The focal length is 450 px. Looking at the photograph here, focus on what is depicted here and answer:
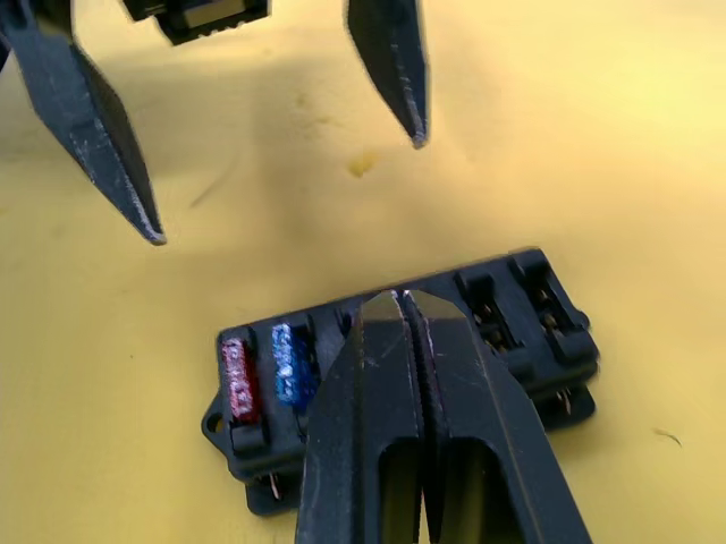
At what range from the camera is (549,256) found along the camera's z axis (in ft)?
0.494

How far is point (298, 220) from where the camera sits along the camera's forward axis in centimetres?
16.3

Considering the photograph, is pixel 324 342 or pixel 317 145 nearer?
pixel 324 342

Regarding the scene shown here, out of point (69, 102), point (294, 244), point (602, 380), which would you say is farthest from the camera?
point (294, 244)

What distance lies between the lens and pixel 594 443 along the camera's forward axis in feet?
0.385

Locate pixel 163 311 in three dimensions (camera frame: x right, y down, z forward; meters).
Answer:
(-0.064, 0.014, 0.142)

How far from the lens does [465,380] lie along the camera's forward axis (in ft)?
0.214

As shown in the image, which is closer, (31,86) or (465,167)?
(31,86)

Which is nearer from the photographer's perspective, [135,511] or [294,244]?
[135,511]

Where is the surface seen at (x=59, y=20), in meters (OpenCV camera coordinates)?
(-0.079, -0.063, 0.113)

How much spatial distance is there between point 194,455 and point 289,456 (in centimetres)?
3.6

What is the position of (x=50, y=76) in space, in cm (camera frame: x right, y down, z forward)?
(-7.5, -4.5, 10.4)

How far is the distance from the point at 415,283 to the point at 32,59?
109mm

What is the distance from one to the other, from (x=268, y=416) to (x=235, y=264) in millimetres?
64

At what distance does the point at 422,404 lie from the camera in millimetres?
66

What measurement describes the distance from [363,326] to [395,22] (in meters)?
0.089

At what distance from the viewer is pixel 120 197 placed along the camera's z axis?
0.335ft

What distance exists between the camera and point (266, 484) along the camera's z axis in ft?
0.341

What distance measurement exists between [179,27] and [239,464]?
13.6 cm

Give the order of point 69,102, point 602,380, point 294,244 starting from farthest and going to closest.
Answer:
point 294,244 → point 602,380 → point 69,102

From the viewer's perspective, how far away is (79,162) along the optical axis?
0.336 feet

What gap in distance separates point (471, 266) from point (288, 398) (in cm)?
5.7

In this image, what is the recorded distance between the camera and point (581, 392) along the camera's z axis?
11.2 centimetres
